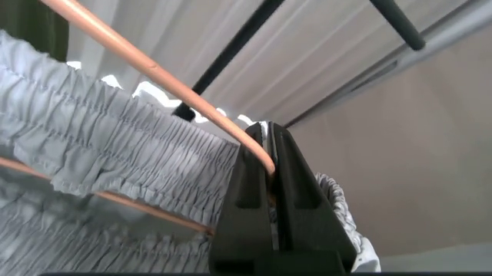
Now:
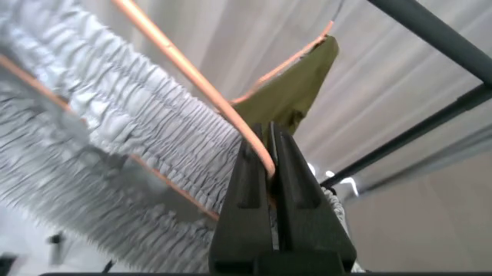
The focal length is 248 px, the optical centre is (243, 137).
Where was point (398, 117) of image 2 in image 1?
[296, 57]
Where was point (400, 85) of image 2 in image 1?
[295, 19]
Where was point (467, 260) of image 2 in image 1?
[345, 188]
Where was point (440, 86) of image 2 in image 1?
[332, 23]
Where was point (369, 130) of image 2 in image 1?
[270, 71]
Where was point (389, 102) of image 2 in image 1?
[286, 39]
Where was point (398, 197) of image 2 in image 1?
[298, 139]
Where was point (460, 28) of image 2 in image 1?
out of view
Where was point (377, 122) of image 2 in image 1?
[276, 62]
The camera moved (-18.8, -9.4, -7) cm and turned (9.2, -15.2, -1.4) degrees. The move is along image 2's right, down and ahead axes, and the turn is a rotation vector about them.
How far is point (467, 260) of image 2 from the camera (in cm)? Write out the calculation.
In image 1: (345, 188)
Lens distortion: too large to triangulate
Depth by eye ≈ 105.4 cm
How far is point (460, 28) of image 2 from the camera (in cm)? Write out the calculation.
In image 1: out of view, so can't triangulate
Depth by eye ≈ 84.9 cm
